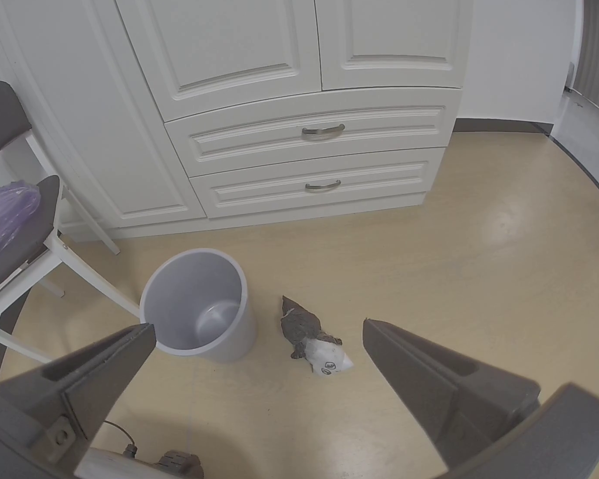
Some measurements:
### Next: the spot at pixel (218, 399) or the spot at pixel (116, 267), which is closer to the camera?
The spot at pixel (218, 399), by the look of it.

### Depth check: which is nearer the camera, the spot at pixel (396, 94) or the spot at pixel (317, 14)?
I'd say the spot at pixel (317, 14).

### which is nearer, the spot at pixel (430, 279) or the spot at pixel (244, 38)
The nearer one is the spot at pixel (244, 38).

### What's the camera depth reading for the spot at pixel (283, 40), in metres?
Around 0.356 m.

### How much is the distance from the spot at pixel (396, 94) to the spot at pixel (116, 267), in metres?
Approximately 1.099 m.

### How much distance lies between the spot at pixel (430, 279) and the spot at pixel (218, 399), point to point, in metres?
Straight line: 0.671 m.

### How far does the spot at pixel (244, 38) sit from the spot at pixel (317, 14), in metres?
Somewhere around 0.159 m.

